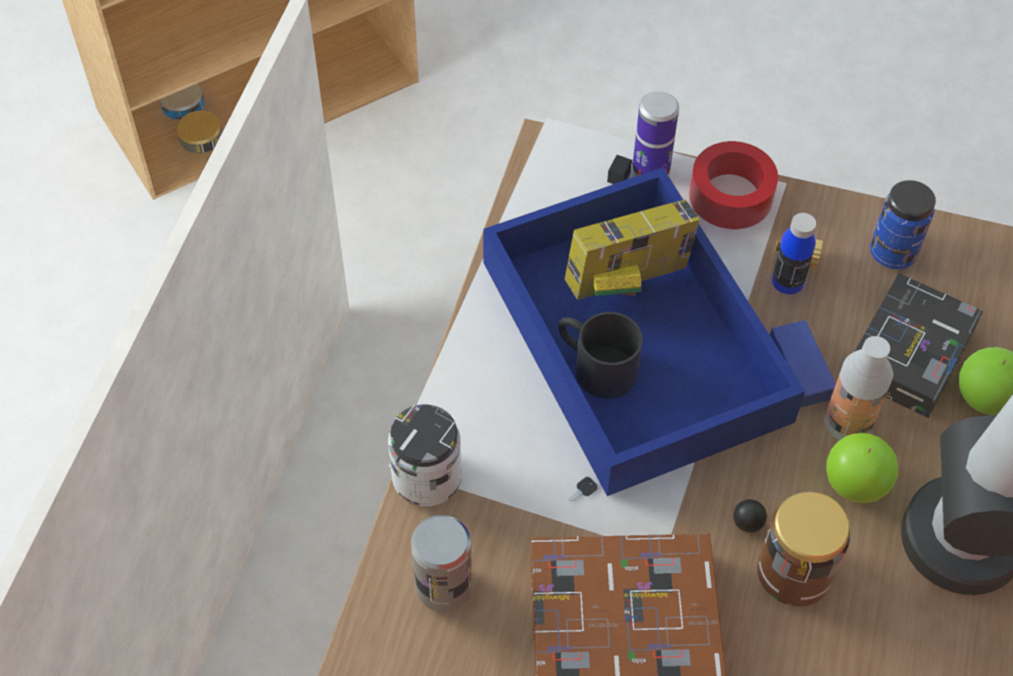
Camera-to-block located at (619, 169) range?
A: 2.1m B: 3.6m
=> A: 2.1m
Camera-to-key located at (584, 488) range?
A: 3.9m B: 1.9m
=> B: 1.9m
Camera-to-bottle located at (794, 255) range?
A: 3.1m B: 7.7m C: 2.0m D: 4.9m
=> C: 2.0m
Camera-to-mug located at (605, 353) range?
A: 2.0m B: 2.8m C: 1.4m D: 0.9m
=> A: 2.0m
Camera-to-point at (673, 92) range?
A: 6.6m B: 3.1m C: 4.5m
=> B: 3.1m
